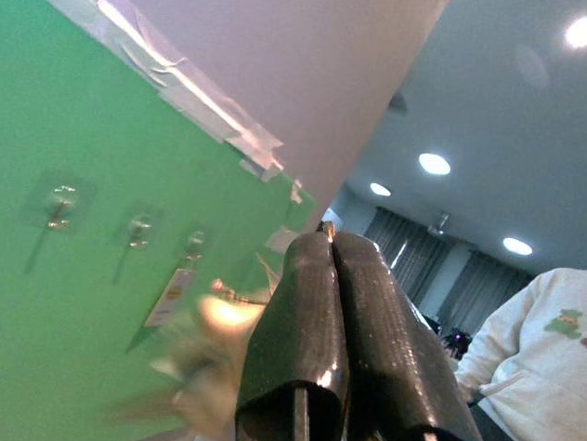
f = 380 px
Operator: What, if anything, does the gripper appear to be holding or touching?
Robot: The gripper's jaws appear closed, with a blurred, pale golden object beside them, but it is unclear whether they are holding it.
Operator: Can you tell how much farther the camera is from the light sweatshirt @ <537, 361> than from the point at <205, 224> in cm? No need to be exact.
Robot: around 37 cm
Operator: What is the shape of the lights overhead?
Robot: The lights overhead are round.
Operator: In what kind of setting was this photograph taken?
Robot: It was taken indoors, in a room with ceiling lights and dark curtains.
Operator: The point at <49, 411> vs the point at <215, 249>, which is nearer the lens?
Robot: the point at <49, 411>
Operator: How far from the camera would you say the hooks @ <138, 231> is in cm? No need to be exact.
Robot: around 43 cm
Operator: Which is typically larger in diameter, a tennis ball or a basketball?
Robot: A basketball.
